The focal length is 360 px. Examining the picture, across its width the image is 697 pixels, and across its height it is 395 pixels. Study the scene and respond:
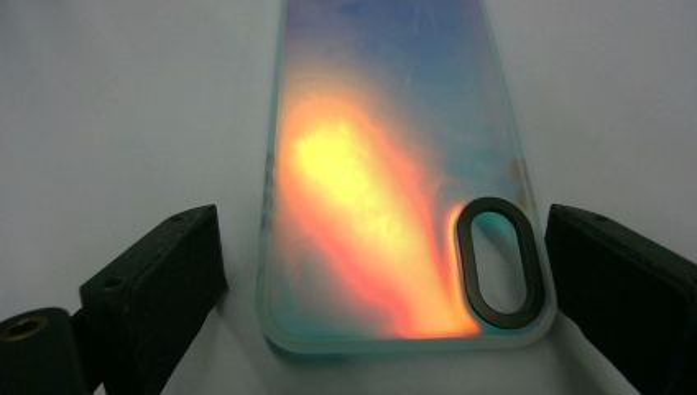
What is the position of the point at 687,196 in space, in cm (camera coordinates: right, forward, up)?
(10.5, 10.9, 0.0)

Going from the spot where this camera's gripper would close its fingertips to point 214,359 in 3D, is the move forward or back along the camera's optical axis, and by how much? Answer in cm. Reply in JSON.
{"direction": "back", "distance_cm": 2.6}

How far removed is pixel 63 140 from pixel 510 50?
16.6 cm

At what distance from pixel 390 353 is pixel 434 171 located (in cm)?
5.8

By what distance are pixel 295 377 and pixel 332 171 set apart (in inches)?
2.46

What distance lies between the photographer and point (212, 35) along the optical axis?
141 mm

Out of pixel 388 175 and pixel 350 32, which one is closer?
pixel 388 175

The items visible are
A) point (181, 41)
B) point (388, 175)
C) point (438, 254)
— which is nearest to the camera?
point (438, 254)

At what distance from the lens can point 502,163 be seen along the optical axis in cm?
12.0

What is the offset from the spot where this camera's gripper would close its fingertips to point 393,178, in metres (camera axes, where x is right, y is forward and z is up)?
(0.007, 0.006, 0.015)

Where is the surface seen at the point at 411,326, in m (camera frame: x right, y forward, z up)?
(0.018, 0.100, -0.036)

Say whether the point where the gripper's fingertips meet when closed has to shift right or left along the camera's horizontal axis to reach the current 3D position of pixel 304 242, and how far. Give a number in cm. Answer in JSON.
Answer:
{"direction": "left", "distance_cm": 2.2}

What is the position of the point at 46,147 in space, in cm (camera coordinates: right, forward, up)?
(-10.3, 12.1, 1.7)

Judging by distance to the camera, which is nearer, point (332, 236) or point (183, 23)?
point (332, 236)

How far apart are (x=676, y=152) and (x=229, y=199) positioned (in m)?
0.146

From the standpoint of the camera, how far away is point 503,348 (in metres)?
0.089

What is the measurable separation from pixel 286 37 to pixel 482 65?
0.077m

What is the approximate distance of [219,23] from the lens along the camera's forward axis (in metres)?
0.143

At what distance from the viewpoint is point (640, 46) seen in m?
0.135

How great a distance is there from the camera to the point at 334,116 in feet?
0.418

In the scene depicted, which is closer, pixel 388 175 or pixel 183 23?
pixel 388 175

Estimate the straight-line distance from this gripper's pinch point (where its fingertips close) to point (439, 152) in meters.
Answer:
0.034

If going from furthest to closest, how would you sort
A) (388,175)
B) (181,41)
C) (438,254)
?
(181,41) > (388,175) > (438,254)

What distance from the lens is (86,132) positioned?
0.124m

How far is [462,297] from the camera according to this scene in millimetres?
90

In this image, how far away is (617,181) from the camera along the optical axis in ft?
0.367

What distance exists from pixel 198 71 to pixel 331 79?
0.050 meters
